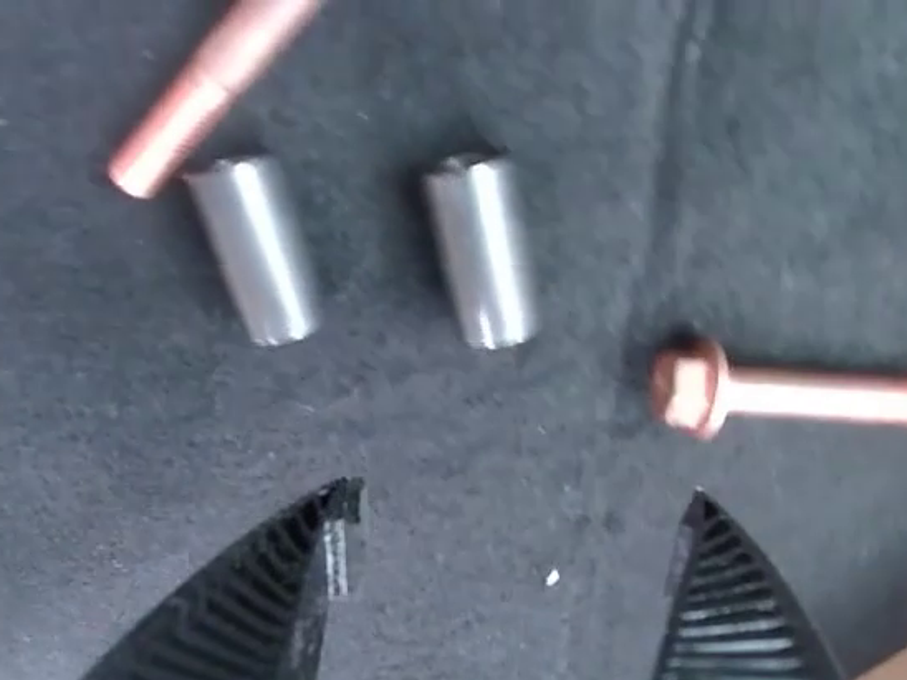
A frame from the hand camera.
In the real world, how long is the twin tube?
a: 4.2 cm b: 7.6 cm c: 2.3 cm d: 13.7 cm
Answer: a
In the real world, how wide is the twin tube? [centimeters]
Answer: 1.9 cm.
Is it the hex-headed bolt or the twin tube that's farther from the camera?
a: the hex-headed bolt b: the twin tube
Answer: a
